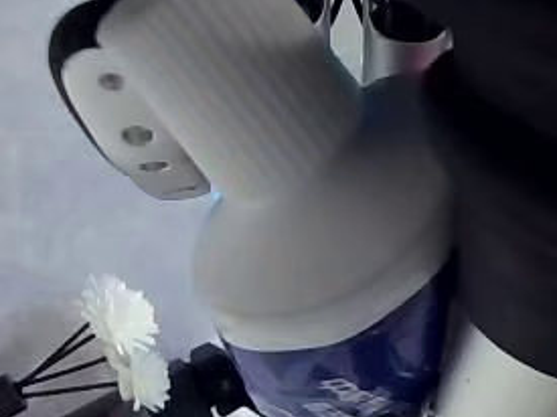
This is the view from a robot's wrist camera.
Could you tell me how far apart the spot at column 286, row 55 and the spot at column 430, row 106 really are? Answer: Roughly 0.7 inches.
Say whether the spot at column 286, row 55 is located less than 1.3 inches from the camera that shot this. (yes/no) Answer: no
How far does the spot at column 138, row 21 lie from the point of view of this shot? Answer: About 2.8 inches from the camera.
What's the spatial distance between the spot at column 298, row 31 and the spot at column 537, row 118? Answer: About 1.2 inches.
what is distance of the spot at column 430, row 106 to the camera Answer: 2.8 inches, roughly.
